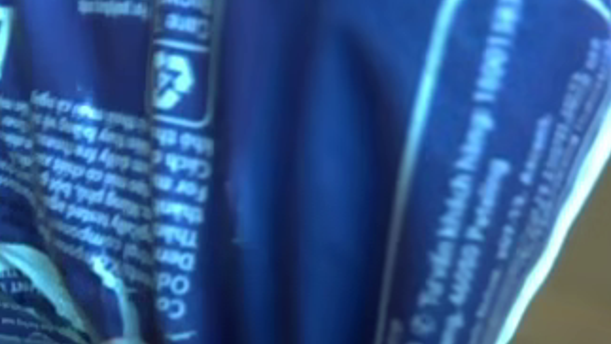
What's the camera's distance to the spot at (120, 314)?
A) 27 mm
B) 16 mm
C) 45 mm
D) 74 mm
D
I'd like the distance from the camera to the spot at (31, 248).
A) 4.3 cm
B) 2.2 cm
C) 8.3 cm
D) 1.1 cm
C
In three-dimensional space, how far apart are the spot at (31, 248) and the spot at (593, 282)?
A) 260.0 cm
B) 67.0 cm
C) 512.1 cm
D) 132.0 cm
B
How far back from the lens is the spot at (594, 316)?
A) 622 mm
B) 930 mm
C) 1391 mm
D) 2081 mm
A
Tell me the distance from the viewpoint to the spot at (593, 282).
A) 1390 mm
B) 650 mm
B
